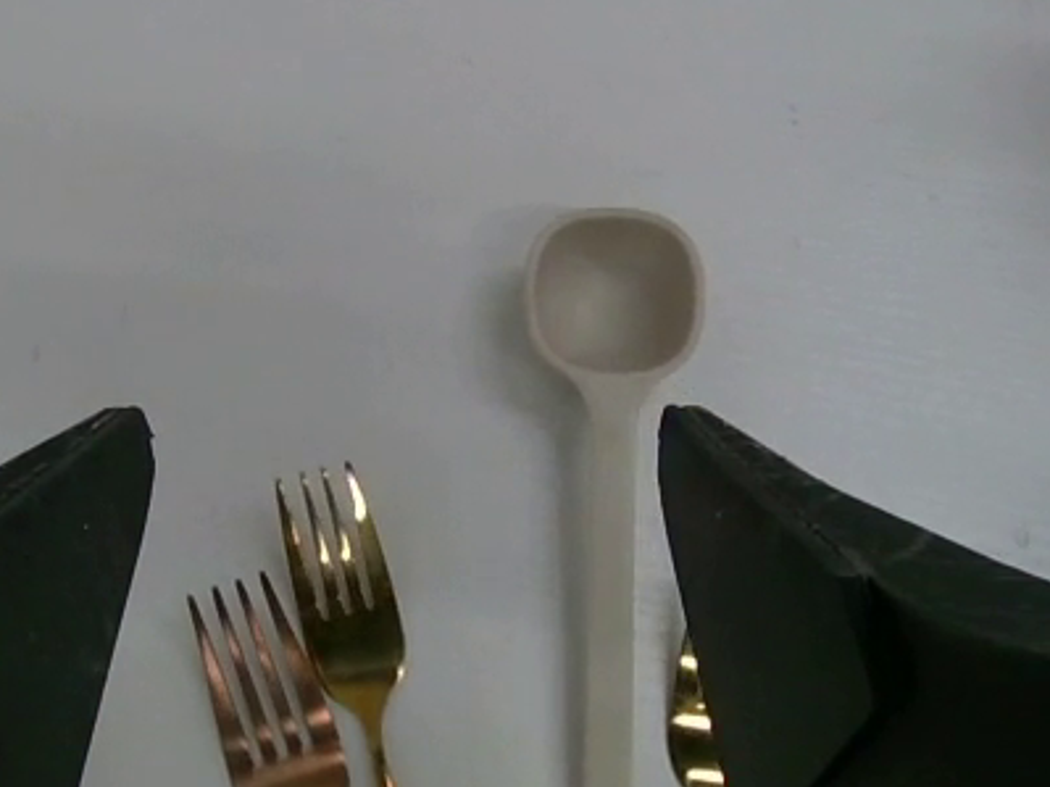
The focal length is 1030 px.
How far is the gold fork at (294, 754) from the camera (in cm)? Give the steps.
Real size: about 2.6 cm
Opposite edges: (231, 772), (340, 742)
Size in pixels = sqrt((340 - 231)^2 + (772 - 742)^2) = 113 px
Depth = focal length * real size / size in pixels = 1030 * 2.6 / 113 = 23.7 cm
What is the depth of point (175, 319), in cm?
28.8
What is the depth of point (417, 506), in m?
0.263
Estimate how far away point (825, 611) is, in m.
0.085
